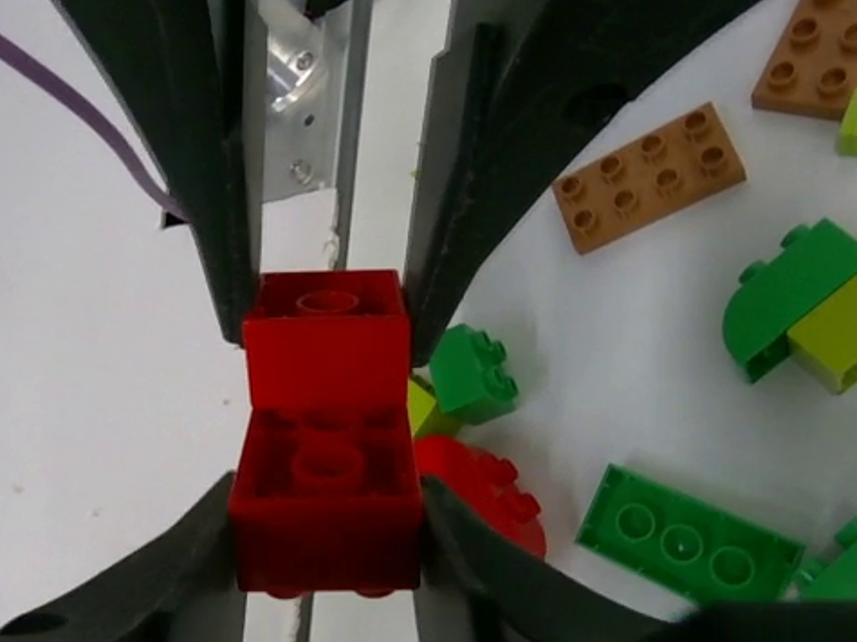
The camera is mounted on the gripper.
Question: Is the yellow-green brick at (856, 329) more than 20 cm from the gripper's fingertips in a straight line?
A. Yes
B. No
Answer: B

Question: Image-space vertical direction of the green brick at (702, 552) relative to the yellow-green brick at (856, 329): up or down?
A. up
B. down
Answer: B

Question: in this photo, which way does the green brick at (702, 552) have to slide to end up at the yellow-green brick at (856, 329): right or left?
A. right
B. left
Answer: A

